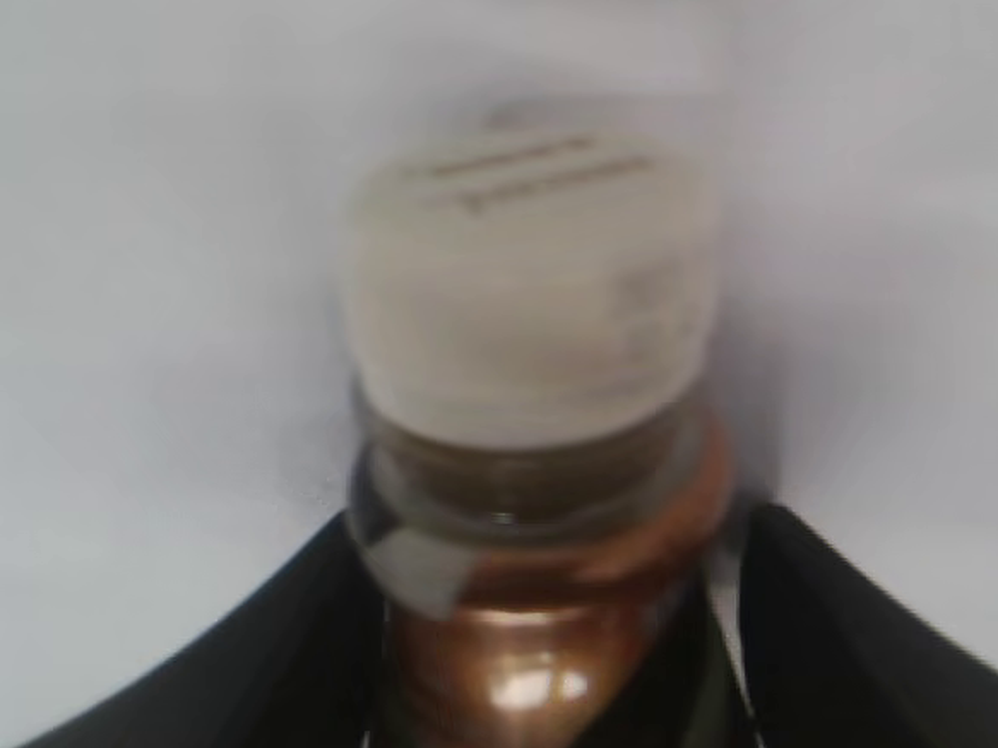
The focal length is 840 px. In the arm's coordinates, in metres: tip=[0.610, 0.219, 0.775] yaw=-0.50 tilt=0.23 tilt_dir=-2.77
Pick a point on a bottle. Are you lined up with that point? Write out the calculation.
Bottle: pixel (531, 615)
Where the gripper would land: (570, 533)
Gap right in the picture ≈ 0.001 m
Gap up in the picture ≈ 0.026 m (measured parallel to the ground, though from here the point appears below the landing spot)
Picture right, in the arm's axes = (cos(yaw), sin(yaw)) = (cos(-0.50), sin(-0.50)) = (0.878, -0.479)
Picture up, in the arm's axes = (-sin(yaw), cos(yaw)) = (0.479, 0.878)
Move = gap right × picture right + gap up × picture up = 0.001 × (0.878, -0.479) + 0.026 × (0.479, 0.878) = (0.013, 0.022) m
Target = tip + move = (0.610, 0.219) + (0.013, 0.022) = (0.623, 0.241) m
Distance to move = √(0.013² + 0.022²) = 0.026 m
Lined up (within 0.02 m)? 0.026 ≥ 0.02, so no
